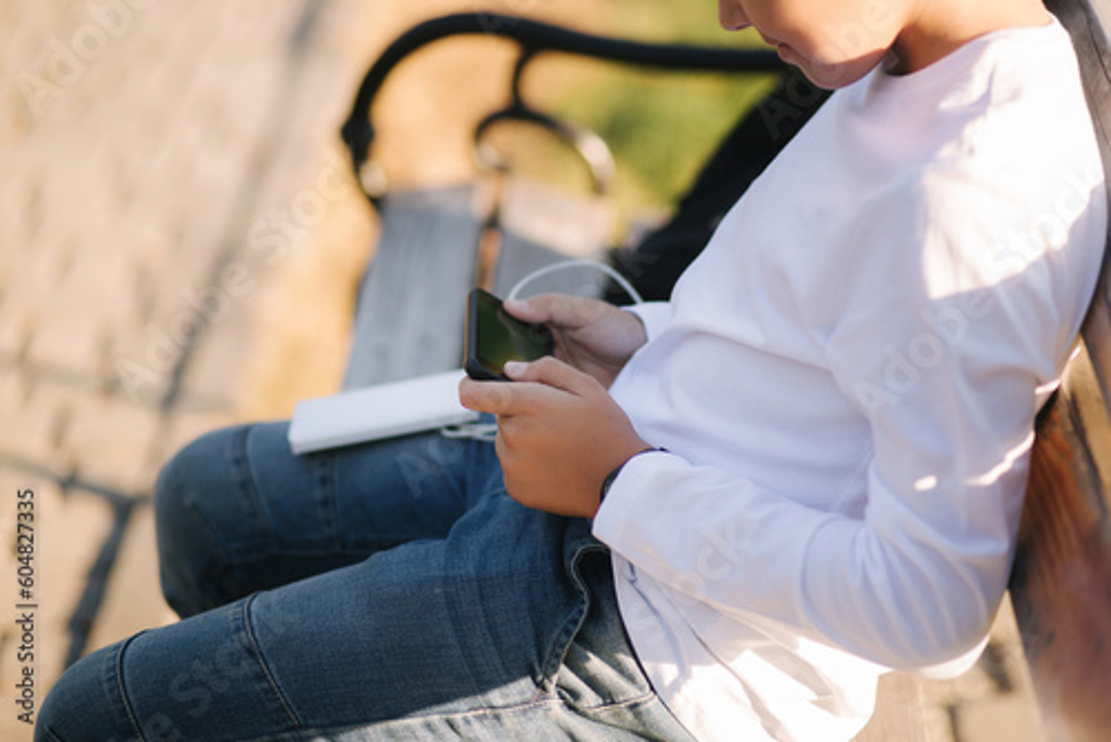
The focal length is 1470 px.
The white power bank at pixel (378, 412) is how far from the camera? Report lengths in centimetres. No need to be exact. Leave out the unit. 114
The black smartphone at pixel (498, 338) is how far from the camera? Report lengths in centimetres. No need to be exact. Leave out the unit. 108
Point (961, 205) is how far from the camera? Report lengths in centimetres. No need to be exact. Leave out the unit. 81
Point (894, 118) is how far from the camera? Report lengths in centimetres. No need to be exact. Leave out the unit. 87
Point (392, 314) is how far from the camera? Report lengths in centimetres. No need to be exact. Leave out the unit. 141
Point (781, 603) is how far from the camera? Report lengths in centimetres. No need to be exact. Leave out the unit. 87
